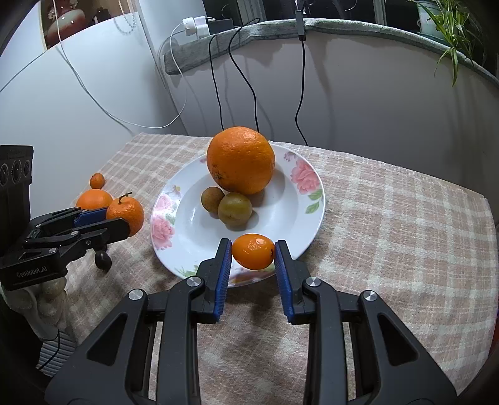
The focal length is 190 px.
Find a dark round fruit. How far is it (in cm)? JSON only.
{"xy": [103, 260], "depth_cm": 17.9}
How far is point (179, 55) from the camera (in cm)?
39.8
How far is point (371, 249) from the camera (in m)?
0.150
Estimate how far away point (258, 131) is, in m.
0.510
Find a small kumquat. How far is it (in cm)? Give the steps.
Position in the image: (253, 250)
Opposite edges: (253, 233), (253, 270)
Size in the image = 270 - 233 = 37 px
True size ≈ 2.4 cm
Depth = focal length · true size / size in the image = 190 · 2.4 / 37 = 12.3 cm
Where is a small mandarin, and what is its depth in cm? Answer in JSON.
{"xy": [97, 180], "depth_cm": 31.9}
